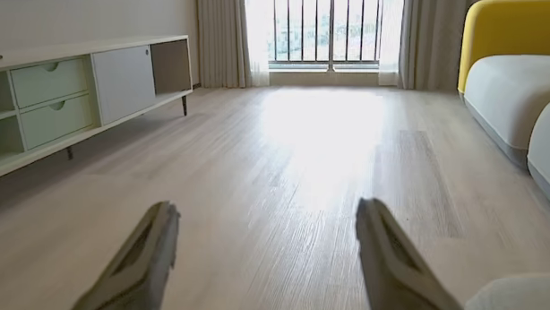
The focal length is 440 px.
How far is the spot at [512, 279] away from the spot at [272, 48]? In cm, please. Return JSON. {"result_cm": 353.7}
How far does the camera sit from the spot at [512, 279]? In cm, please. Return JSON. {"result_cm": 48.8}
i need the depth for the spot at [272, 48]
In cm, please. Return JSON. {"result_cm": 385.4}
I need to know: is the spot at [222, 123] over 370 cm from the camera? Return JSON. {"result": false}
